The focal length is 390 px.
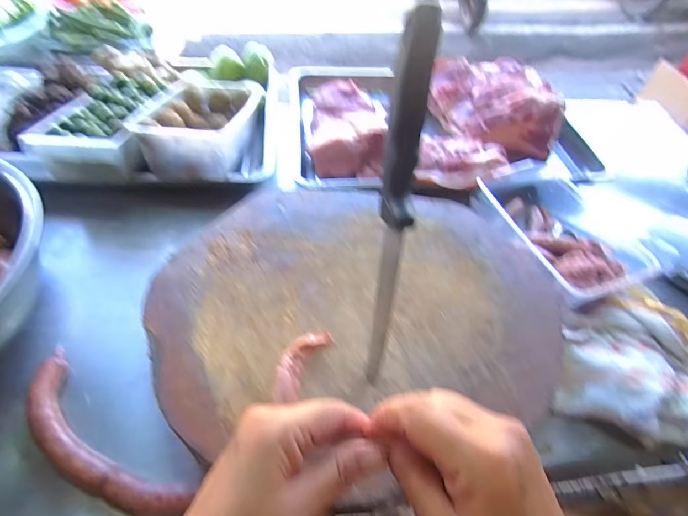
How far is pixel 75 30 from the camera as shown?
34.55 inches

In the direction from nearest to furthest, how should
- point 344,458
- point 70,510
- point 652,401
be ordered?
1. point 344,458
2. point 70,510
3. point 652,401

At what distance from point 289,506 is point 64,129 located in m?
0.64

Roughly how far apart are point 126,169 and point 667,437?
0.80 metres

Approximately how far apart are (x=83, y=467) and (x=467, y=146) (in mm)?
721

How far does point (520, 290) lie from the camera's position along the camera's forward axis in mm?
484

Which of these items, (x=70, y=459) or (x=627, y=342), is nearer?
(x=70, y=459)

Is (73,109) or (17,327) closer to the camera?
(17,327)

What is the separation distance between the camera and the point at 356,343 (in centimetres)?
42.1

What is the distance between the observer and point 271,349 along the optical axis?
410 millimetres

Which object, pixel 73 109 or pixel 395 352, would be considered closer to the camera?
pixel 395 352

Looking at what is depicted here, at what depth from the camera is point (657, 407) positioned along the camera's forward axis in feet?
1.46

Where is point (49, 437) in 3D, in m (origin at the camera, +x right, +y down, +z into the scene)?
(-0.306, 0.187, 0.407)

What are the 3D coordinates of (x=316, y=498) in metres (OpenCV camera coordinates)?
(-0.014, 0.125, 0.204)

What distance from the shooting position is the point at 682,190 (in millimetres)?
815

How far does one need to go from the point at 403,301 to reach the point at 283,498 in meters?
0.29

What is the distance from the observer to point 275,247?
0.50 meters

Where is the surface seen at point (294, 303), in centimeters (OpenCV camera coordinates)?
(-5.7, 5.1, 44.9)

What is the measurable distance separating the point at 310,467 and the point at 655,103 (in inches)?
48.87

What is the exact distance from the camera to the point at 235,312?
0.43 m

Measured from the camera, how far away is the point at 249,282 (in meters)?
0.46

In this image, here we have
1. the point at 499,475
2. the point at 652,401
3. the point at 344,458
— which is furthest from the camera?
the point at 652,401

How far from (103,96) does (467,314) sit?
68.7 cm
